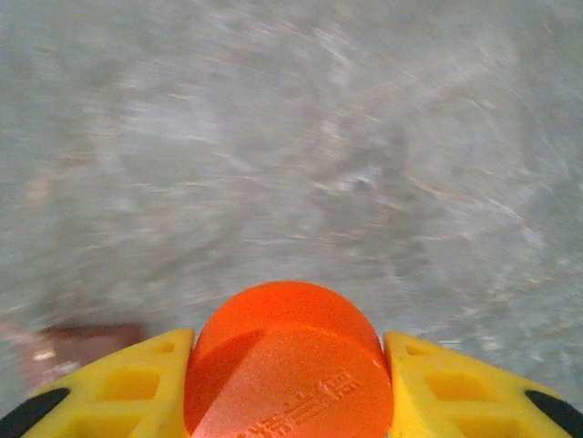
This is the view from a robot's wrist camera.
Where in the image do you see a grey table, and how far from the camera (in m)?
(301, 137), 0.19 meters
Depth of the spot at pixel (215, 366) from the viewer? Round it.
The spot at pixel (215, 366) appears at a camera distance of 0.07 meters.
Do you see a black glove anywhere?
No
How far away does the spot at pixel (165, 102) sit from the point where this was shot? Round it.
From the look of it, the spot at pixel (165, 102) is 0.20 meters from the camera.
